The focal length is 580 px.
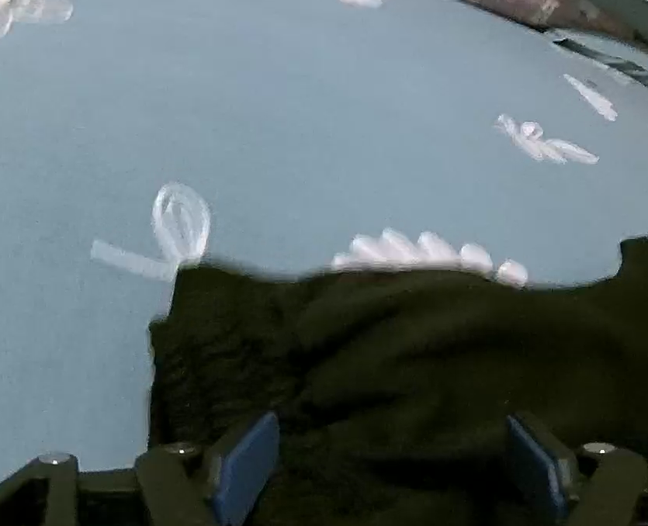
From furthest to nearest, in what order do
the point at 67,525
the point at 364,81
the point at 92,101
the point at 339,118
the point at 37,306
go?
the point at 364,81 > the point at 339,118 > the point at 92,101 > the point at 37,306 > the point at 67,525

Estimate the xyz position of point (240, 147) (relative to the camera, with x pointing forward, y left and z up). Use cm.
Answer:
(34.2, 5.1, 6.9)

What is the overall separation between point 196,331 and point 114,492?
10.8 centimetres

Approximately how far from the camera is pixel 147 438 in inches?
7.28

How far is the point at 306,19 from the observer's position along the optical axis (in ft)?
1.899

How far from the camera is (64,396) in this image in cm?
18.6

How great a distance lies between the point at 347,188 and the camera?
1.135 ft

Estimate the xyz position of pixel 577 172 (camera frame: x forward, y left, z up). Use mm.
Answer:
(499, -234, 86)

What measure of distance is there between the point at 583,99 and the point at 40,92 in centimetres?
68.0

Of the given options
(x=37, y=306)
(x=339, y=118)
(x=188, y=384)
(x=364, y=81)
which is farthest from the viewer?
(x=364, y=81)

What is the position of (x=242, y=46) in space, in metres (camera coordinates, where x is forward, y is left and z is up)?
(0.467, 0.072, 0.183)

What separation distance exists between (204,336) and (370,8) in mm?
636

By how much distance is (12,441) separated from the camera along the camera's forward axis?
0.166 metres

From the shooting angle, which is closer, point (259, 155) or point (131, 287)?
point (131, 287)

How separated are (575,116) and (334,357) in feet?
1.900

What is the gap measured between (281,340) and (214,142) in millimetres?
183

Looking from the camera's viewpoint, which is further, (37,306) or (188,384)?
(37,306)

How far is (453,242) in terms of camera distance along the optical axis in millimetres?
335

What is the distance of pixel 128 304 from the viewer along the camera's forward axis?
22.6cm

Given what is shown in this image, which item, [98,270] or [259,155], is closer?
[98,270]

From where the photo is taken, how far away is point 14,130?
0.288 m

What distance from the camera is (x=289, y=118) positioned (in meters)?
0.391

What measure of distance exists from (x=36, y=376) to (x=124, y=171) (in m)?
0.136
